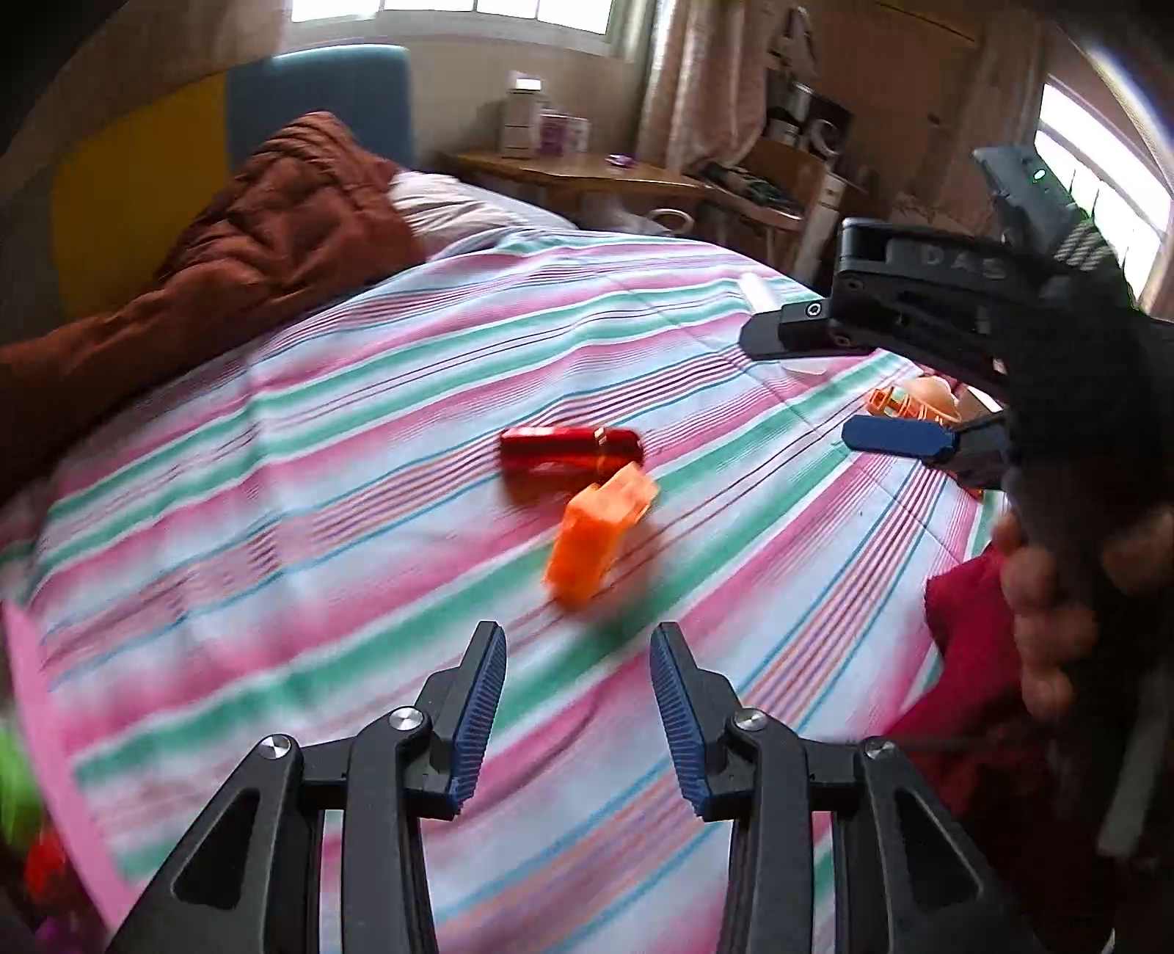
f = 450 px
How wide is the orange building block at (596, 518) where the fingers would close on it? Use mm. -> 24
Quick check: how far is the orange building block at (596, 518) from the brown quilt at (303, 227)? Use mm. -> 388
Estimate the actual length of the orange building block at (596, 518). Use mm. -> 66
What depth does the camera see the brown quilt at? Use mm. -> 293
Give the depth of the orange building block at (596, 518) relative to the camera. Use mm. -> 159
